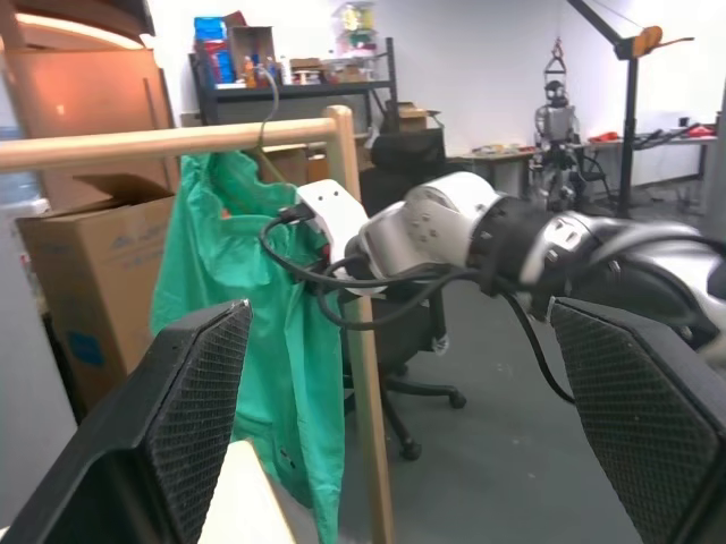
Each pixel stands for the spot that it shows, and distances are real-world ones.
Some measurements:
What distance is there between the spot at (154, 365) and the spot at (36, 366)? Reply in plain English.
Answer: That's roughly 963 mm.
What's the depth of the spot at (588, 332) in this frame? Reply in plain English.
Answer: 89 mm.
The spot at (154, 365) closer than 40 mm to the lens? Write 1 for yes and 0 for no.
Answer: 0
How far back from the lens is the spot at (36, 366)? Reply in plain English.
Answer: It's about 825 mm away.
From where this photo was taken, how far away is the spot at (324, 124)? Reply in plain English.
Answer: The camera is 459 mm from the spot at (324, 124).
